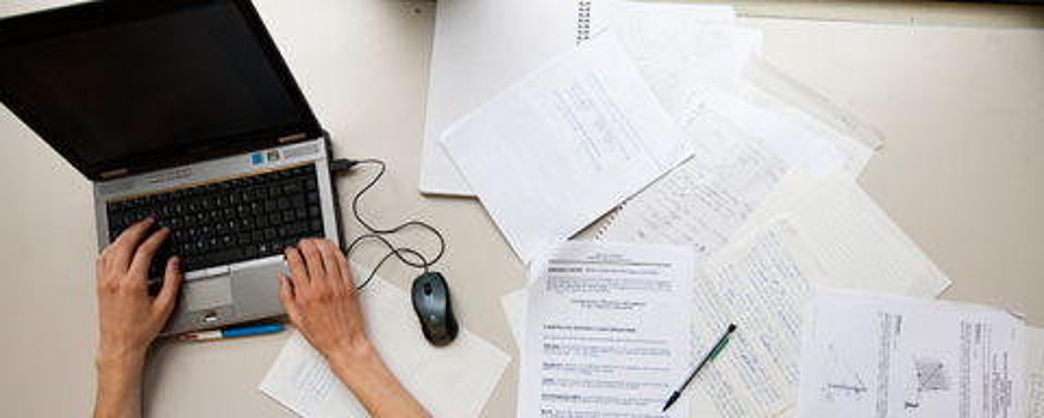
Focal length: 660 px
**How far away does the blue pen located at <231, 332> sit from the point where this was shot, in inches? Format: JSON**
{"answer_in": 35.1}

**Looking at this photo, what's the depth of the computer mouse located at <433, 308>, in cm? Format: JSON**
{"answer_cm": 84.8}

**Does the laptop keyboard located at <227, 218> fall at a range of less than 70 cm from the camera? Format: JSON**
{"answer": false}

